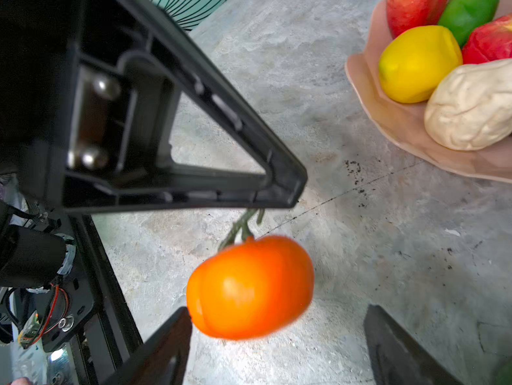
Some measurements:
> Along the line the hand is pointing, how far ahead of the fingertips does the lemon located at 419,64 lie? [inches] Answer in JSON.
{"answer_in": 6.5}
> Lining up with the lemon located at 419,64 — what's the left/right and up/down move for the gripper? [inches] Answer in JSON. Use signs: + is right and down.
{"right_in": 5.2, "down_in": -3.7}
> How far left/right must the TCP travel to sit in line with the orange located at 249,287? [inches] Answer in JSON. Positive means right.
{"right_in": -0.3}
> Estimate the camera's range to the orange located at 249,287. [inches] Answer in JSON.
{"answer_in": 2.6}
